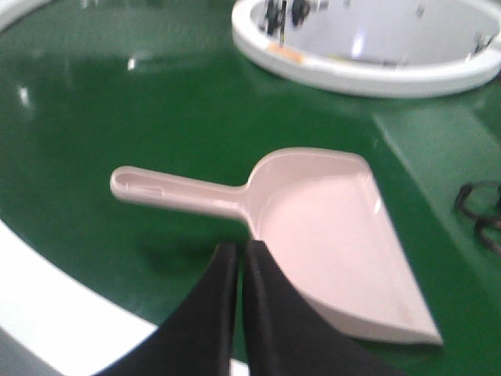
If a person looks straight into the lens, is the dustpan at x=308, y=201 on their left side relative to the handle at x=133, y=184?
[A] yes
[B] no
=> A
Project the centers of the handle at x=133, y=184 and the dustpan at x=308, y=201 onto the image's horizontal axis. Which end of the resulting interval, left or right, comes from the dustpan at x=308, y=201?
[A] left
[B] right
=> B
